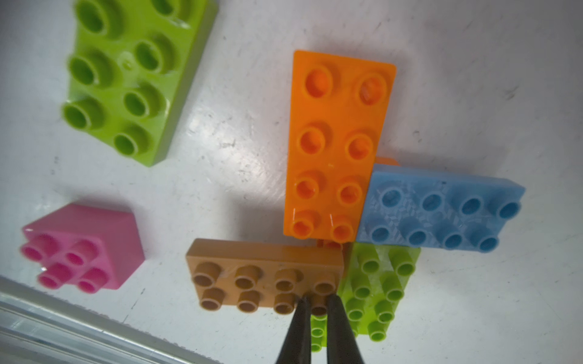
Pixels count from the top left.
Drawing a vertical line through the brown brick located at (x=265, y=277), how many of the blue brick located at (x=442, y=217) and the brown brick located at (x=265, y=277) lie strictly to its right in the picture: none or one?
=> one
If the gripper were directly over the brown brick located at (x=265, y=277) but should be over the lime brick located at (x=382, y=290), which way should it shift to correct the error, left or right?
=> right
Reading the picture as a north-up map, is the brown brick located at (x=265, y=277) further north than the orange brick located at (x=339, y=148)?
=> no
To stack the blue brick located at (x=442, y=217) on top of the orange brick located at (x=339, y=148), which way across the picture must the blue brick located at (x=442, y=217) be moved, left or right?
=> left
